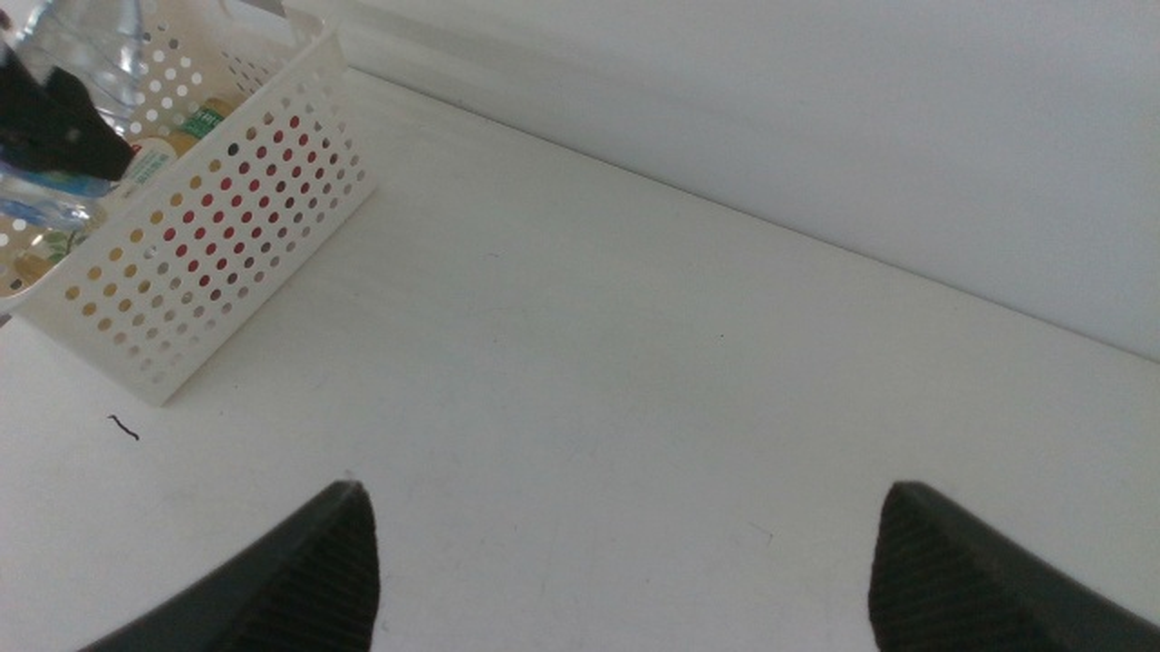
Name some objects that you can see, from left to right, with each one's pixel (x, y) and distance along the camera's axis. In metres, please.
bottle with green label: [151, 156], 0.615 m
white perforated plastic basket: [165, 281], 0.501 m

